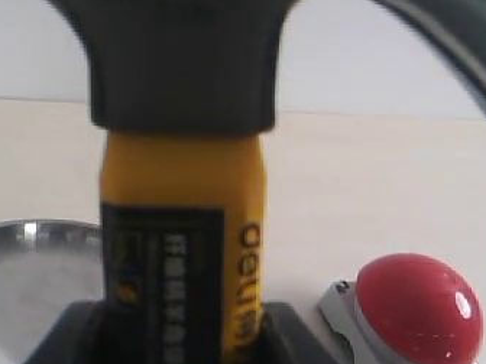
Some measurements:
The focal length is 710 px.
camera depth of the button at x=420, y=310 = 19.1 in
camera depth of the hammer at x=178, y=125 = 3.5 in
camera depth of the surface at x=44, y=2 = 19.4 in
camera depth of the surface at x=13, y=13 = 19.3 in
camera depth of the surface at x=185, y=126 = 3.5 in
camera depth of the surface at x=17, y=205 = 18.9 in
